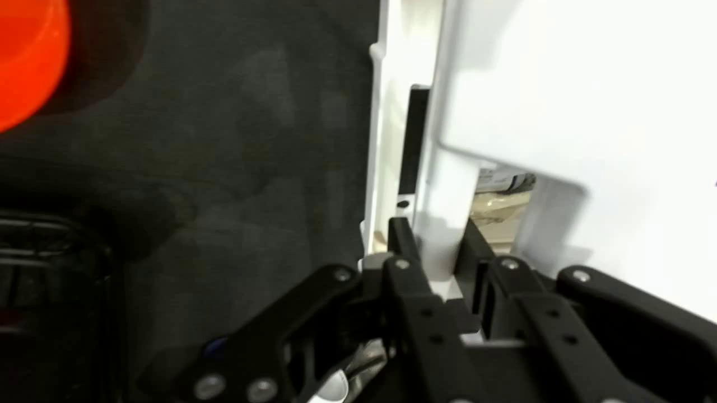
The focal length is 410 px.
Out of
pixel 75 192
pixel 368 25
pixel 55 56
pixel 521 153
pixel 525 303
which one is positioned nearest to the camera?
pixel 525 303

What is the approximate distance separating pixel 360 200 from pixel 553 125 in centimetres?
19.0

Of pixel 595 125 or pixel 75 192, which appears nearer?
pixel 595 125

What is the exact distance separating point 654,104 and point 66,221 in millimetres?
263

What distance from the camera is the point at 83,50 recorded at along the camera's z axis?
0.215 metres

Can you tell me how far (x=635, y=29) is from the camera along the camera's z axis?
10.3 cm

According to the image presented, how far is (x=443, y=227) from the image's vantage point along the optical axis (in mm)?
149

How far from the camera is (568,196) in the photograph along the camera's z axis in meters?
0.133

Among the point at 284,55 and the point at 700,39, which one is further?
the point at 284,55

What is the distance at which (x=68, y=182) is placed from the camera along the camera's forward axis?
0.252 metres

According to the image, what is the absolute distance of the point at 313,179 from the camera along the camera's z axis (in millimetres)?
284

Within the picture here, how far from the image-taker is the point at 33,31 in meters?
0.203

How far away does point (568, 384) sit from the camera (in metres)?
0.073

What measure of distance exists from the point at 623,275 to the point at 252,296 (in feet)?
0.874

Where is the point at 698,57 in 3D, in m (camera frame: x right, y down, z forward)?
(0.085, -0.037, 0.104)

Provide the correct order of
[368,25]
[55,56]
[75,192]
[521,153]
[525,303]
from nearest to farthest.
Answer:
[525,303]
[521,153]
[55,56]
[368,25]
[75,192]

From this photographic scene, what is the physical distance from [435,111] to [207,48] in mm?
157

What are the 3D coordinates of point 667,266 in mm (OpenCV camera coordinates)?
(104, 22, 138)

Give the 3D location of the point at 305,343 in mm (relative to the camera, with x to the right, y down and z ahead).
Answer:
(-13, 33, 97)

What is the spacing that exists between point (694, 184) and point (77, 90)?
28.0 cm

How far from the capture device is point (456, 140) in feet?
0.411

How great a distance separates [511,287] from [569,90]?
5.7 centimetres

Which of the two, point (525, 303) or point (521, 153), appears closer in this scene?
point (525, 303)
